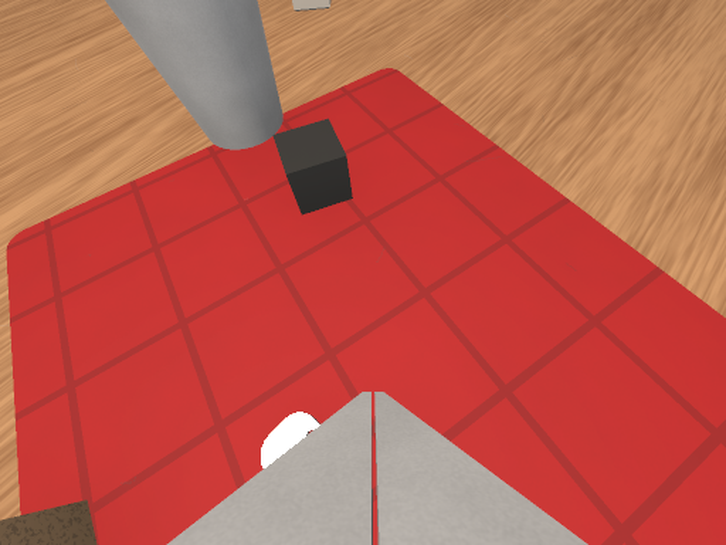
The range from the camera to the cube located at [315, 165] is 0.130m.
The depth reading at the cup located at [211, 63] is 0.135m.
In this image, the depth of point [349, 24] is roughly 0.241m.
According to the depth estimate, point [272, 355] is 0.121m from the camera.
